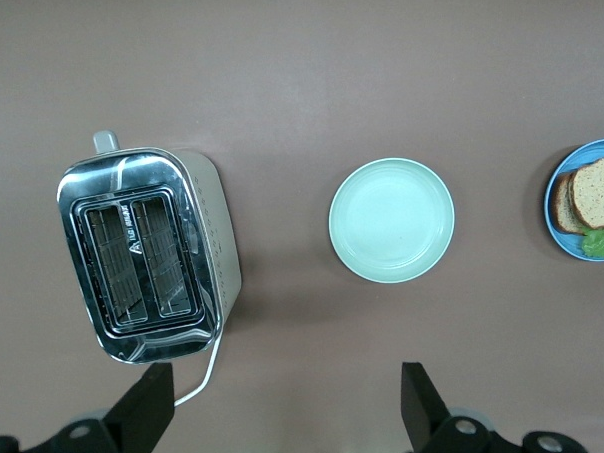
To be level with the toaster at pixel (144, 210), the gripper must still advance 0.286 meters.
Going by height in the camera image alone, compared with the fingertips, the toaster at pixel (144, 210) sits higher.
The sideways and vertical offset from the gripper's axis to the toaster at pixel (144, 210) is 0.184 meters to the left and 0.053 meters up.
